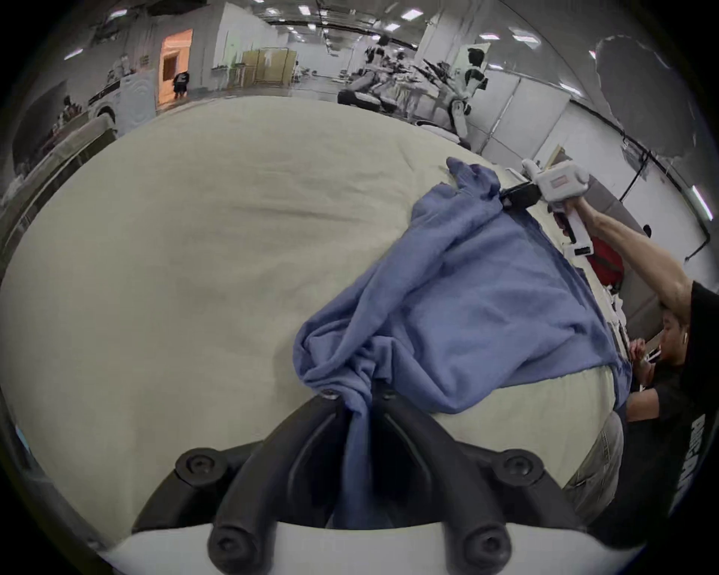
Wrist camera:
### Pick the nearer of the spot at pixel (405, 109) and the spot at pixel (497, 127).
spot at pixel (497, 127)

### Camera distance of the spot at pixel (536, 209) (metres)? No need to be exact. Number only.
0.6

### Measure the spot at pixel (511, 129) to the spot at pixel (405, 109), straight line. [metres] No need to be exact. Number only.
2.3

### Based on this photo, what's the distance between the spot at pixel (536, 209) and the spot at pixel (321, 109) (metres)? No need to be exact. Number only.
0.8

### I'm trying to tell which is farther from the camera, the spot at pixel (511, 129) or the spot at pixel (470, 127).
spot at pixel (470, 127)

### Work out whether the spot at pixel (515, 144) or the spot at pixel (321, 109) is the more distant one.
spot at pixel (515, 144)

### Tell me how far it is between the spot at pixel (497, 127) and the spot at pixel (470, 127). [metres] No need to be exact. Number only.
0.7

